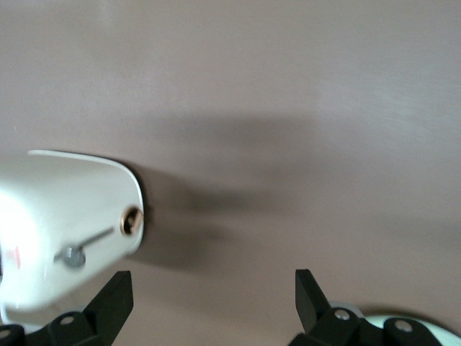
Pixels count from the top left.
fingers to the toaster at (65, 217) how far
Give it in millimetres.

198

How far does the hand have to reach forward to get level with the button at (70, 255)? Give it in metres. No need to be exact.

0.11

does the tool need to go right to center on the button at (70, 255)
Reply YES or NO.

NO

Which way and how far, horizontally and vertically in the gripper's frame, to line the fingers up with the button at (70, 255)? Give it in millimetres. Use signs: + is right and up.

(-151, -42)

